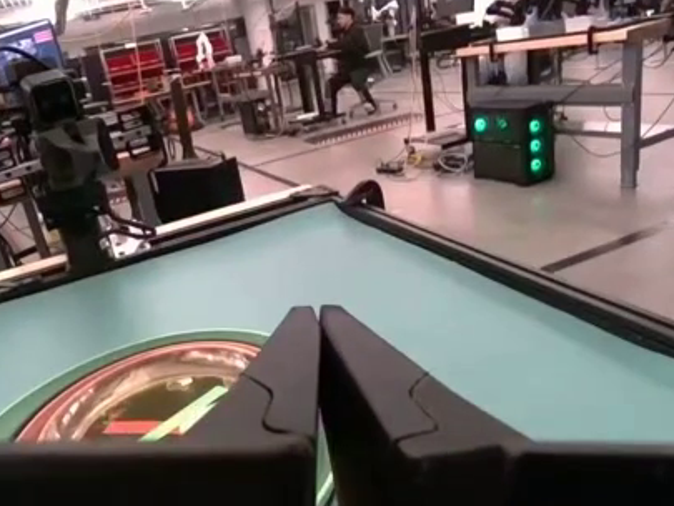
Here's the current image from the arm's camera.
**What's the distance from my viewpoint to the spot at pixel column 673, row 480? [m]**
0.039

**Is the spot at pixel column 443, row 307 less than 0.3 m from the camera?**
No

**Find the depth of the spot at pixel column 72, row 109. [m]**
0.531

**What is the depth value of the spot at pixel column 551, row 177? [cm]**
377.8

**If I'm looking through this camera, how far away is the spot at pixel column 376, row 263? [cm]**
59.6

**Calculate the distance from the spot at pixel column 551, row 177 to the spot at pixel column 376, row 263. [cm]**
349.1

